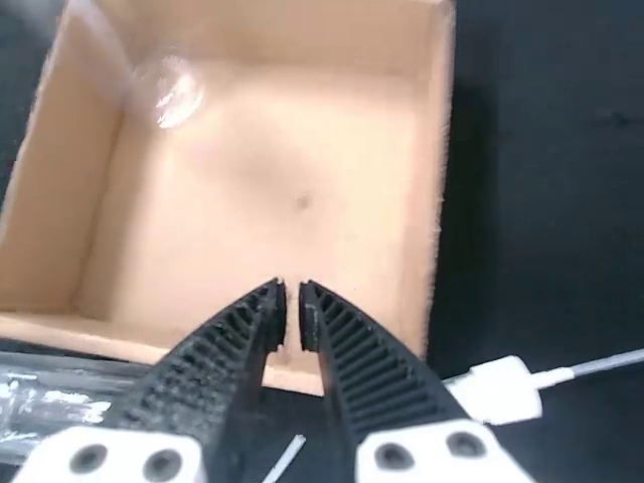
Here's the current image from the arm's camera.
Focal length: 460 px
Prompt: is the spot at pixel (516, 137) further away than 10 centimeters from cam
Response: yes

Prompt: In terms of distance from the camera, by what margin does the spot at pixel (114, 305) exceed the spot at pixel (216, 426)? Use a full sentence.
Response: How much farther the spot at pixel (114, 305) is than the spot at pixel (216, 426) from the camera: 13.3 centimeters.

Prompt: Estimate the distance that separates the spot at pixel (529, 256) and the spot at pixel (114, 305). Reply in plain English.
Response: Straight-line distance, the spot at pixel (529, 256) to the spot at pixel (114, 305): 19.0 centimeters.

Prompt: The spot at pixel (624, 344) — depth? Use a full sentence.
Response: The camera sees the spot at pixel (624, 344) at a depth of 18.7 centimeters.

Prompt: Which one is closer to the lens, the spot at pixel (281, 291) or the spot at pixel (390, 288), in this image? Use a full sentence.
Response: Of the spot at pixel (281, 291) and the spot at pixel (390, 288), the lower depth value goes to the spot at pixel (281, 291).

Prompt: If you stretched a string from the spot at pixel (390, 288) straight to the spot at pixel (516, 137), how long would it be? Use a full sentence.
Response: The estimated distance from the spot at pixel (516, 137) to the spot at pixel (390, 288) is 9.1 centimeters.

Prompt: Along the viewing direction, how far away is the spot at pixel (529, 256)? Use a full sentence.
Response: In camera coordinates, the spot at pixel (529, 256) has a depth of 19.9 centimeters.

